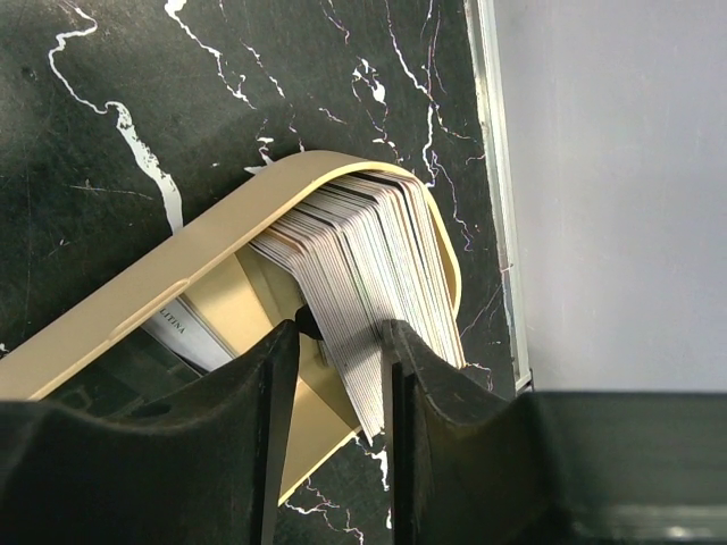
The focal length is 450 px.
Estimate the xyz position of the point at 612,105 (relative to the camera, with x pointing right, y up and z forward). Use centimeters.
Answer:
(11.5, 8.0, 20.5)

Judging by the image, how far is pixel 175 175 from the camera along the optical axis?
15.3 centimetres

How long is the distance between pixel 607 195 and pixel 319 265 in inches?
7.17

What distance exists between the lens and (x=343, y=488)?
267 mm

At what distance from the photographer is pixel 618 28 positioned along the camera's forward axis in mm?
186

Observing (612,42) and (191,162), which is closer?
(191,162)

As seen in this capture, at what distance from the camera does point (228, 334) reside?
177 mm

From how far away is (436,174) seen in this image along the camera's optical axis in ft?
0.708

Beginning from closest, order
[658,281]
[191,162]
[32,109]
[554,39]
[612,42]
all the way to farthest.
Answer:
[32,109] → [191,162] → [612,42] → [554,39] → [658,281]

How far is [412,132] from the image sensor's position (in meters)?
0.200

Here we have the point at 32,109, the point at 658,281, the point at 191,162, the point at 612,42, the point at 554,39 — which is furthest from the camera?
the point at 658,281

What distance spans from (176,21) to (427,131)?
0.362ft

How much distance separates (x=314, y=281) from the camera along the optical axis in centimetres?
12.8

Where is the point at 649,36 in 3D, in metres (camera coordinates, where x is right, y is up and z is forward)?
(0.115, 0.097, 0.178)

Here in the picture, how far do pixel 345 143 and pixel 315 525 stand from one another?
22.0 centimetres

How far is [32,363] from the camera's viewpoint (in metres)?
0.123

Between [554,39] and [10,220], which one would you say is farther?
[554,39]

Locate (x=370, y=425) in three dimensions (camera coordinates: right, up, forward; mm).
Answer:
(2, -53, 159)

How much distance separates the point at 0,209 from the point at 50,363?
0.050m

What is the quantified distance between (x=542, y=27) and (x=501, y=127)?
4.9 centimetres

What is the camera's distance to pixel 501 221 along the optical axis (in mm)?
256

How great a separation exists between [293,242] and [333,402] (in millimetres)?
88

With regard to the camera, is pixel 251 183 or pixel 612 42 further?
pixel 612 42
